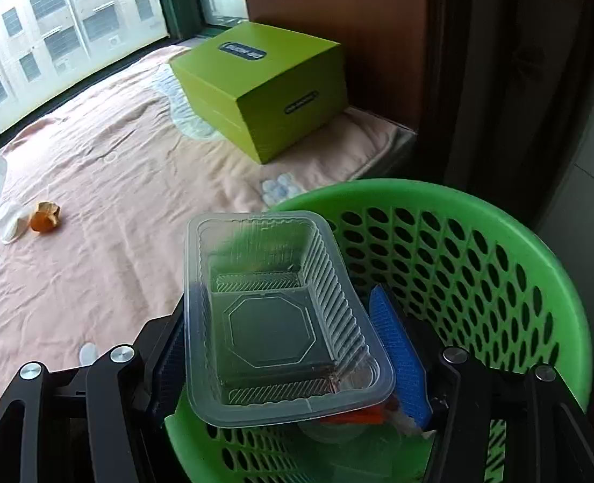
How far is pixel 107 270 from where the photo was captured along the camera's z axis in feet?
0.949

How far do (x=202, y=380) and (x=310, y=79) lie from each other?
0.321 meters

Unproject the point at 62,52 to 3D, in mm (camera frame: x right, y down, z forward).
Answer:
(-603, -462, 582)

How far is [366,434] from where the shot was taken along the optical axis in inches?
13.08

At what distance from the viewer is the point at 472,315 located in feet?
0.914

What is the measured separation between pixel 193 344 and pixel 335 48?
334 mm

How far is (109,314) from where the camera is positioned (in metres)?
0.258

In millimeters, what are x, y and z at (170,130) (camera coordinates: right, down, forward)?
(-183, -157, 435)

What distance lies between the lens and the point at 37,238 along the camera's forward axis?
0.334 metres

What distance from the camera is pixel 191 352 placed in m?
0.090

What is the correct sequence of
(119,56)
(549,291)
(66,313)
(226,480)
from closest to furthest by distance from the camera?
(226,480) < (549,291) < (66,313) < (119,56)

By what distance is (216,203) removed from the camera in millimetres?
325

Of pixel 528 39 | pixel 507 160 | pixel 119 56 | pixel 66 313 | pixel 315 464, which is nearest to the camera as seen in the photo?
pixel 66 313

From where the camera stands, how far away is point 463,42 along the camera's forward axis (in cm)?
29.6

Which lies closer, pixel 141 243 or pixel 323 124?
pixel 141 243

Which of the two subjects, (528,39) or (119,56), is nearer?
(528,39)

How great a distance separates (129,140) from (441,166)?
0.467 metres

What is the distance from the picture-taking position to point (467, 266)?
0.859ft

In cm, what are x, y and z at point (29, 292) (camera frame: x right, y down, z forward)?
(-29.9, 6.8, 28.1)

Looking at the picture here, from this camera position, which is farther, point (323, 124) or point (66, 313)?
point (323, 124)

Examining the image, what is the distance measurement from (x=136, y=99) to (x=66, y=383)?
1.995ft

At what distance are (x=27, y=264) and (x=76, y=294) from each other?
0.119 meters

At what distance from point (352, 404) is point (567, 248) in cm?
66.0
